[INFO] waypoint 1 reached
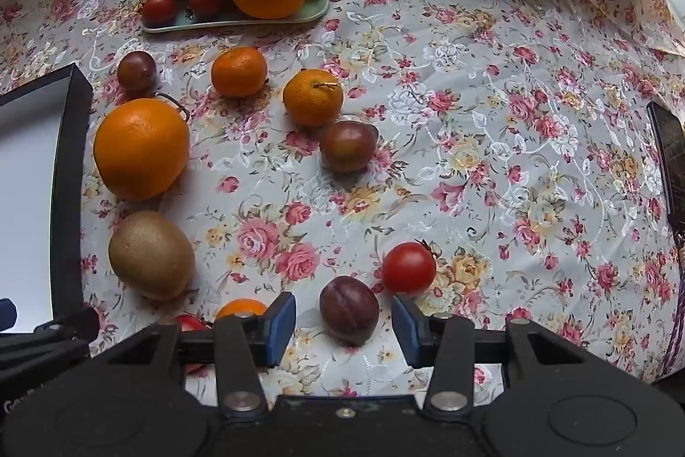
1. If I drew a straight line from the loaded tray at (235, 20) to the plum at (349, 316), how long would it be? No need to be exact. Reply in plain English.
As the crow flies, the loaded tray at (235, 20) to the plum at (349, 316) is 0.26 metres.
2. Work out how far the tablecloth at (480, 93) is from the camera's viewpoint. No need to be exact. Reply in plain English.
Relative to the camera, the tablecloth at (480, 93) sits at a depth of 0.28 metres.
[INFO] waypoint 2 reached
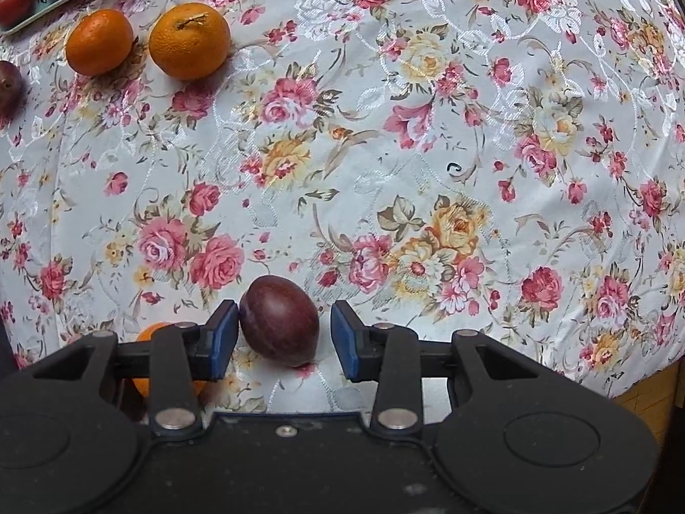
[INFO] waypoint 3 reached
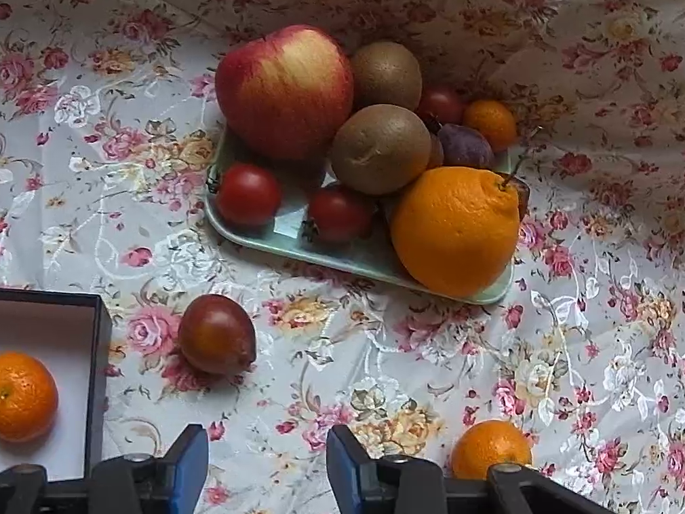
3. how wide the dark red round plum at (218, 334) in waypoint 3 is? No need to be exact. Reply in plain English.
The breadth of the dark red round plum at (218, 334) in waypoint 3 is about 0.04 metres.
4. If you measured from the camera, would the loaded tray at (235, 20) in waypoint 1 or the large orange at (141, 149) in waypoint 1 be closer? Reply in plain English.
In the comparison between the loaded tray at (235, 20) in waypoint 1 and the large orange at (141, 149) in waypoint 1, the closer to the camera is the large orange.
